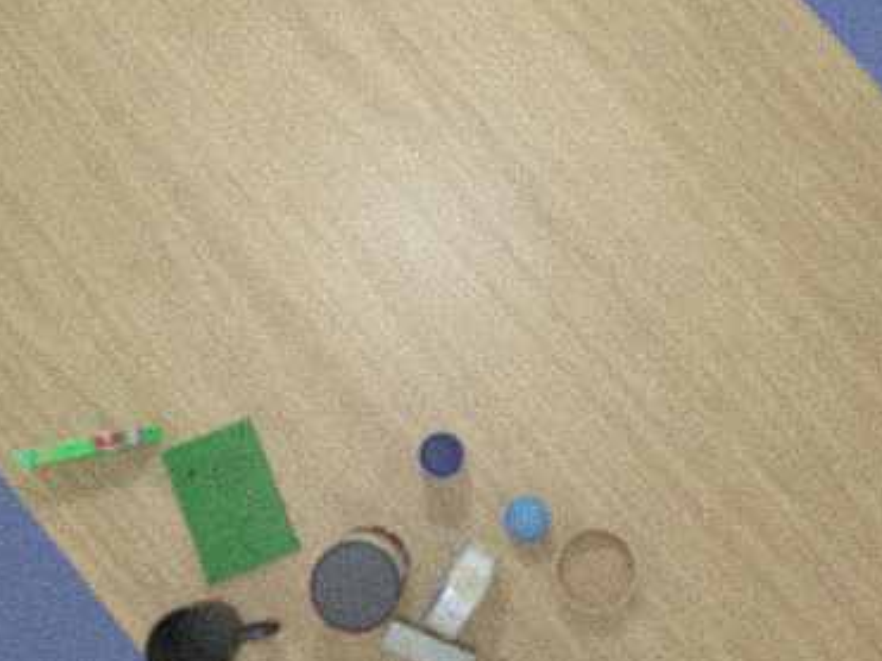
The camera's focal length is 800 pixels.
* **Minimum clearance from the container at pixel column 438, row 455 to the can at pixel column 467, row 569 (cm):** 5.7
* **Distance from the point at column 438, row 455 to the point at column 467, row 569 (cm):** 12.4
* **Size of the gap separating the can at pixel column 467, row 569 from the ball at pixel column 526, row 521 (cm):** 2.0
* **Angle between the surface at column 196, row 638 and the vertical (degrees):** 90
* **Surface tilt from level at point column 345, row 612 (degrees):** 1
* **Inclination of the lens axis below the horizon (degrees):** 82
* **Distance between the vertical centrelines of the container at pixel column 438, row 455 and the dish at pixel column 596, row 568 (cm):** 17.2
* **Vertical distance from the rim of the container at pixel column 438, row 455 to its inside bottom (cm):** 6.5
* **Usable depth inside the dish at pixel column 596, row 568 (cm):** 2.6
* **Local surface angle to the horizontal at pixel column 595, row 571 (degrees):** 0
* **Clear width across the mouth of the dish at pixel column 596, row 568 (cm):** 7.1
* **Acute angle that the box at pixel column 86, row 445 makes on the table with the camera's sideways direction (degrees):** 12
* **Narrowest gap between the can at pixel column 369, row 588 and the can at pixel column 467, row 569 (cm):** 2.4
